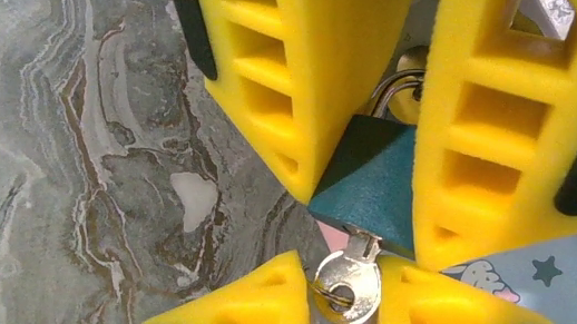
> Gripper needs to face the dark teal padlock. What's the shift across and up/down in m?
Correction is 0.004 m right and 0.020 m up.
> Distance the end effector must still advance to come level with the dark teal padlock in m?
0.008 m or so.
> How far would the fingers have to move in a straight line to touch the silvery key in m?
Roughly 0.007 m.
